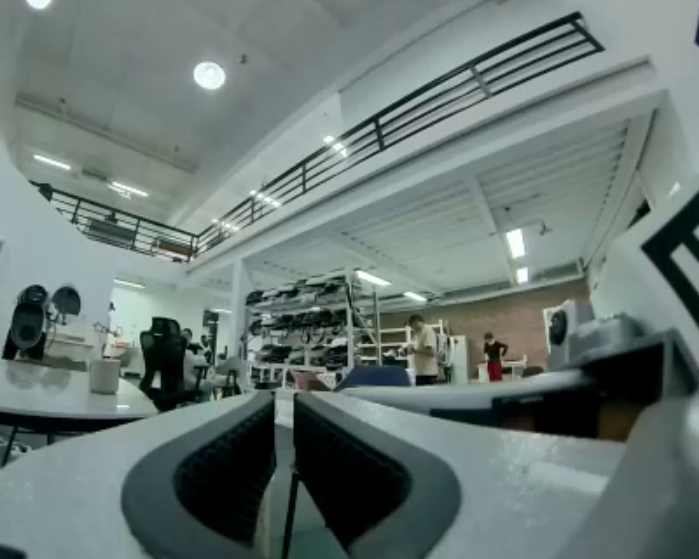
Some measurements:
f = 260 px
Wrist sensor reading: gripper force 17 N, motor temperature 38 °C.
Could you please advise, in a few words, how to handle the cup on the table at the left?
Grip gently and keep upright.
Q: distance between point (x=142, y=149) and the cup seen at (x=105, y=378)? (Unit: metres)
around 7.67 m
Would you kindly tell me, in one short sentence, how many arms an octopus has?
An octopus has eight arms.
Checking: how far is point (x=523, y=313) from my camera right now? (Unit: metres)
around 6.81 m
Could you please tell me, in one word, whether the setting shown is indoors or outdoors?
Indoors
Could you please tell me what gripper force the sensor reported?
The reported gripper force is 17 N.
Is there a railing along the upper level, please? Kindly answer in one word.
Yes
